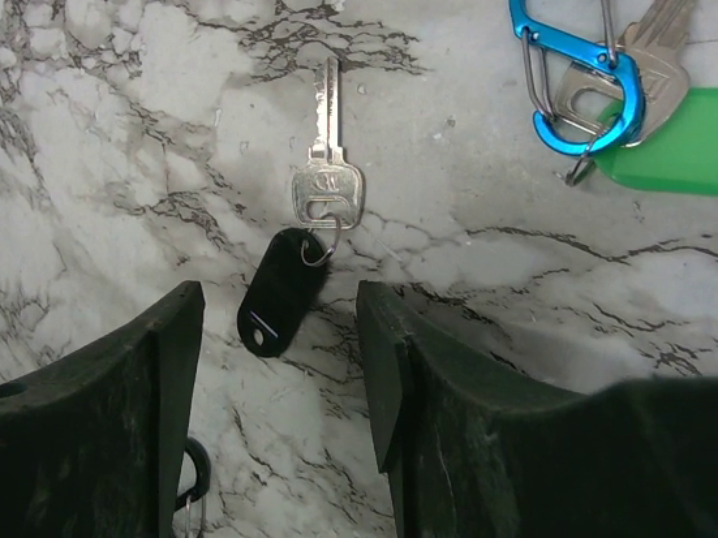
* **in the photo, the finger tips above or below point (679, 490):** Above
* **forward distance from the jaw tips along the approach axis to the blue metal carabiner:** 1.2 inches
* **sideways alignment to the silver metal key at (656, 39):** Right 3.3 inches
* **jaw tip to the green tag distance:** 4.0 inches
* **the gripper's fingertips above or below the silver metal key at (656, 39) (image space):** Below
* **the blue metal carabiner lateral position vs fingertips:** Right 2.5 inches
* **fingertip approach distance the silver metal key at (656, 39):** 0.8 inches
